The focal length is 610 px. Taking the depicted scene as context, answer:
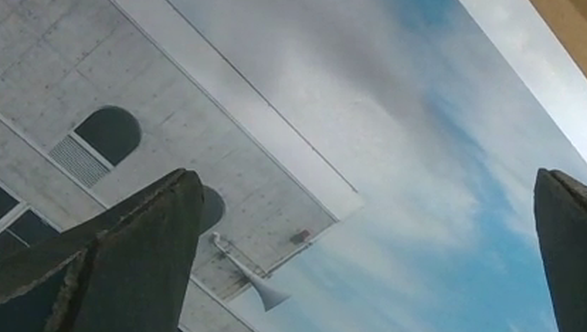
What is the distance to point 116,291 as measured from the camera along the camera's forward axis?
10.5cm

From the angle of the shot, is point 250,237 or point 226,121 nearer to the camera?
point 226,121

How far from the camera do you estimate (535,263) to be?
20.1cm

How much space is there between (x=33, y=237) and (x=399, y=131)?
0.422 ft

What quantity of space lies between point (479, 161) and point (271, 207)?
6.8 centimetres

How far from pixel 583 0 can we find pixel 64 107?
0.153 metres

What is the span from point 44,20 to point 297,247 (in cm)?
10.3

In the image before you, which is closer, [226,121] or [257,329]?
[226,121]

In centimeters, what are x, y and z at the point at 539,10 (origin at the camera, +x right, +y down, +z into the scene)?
(6.8, -4.2, 15.8)

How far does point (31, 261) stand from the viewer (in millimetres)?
95

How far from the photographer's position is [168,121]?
18.9 cm

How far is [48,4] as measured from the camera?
175 millimetres

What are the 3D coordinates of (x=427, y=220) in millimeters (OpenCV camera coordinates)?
(44, 17, 197)

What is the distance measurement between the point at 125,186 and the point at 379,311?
0.314 ft

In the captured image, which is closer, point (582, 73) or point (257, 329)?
point (582, 73)

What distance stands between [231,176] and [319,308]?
0.196 feet

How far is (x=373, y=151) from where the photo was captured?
7.33 inches

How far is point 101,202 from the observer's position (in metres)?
0.209

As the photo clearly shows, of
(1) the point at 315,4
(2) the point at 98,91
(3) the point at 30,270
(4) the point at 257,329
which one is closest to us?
(3) the point at 30,270

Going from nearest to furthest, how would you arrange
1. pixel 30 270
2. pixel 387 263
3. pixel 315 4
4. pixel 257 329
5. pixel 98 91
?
pixel 30 270, pixel 315 4, pixel 98 91, pixel 387 263, pixel 257 329

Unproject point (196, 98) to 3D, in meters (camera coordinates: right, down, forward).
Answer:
(-0.028, -0.020, 0.184)

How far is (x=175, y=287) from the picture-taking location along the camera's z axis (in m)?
0.134

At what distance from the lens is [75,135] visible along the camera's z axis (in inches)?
7.71
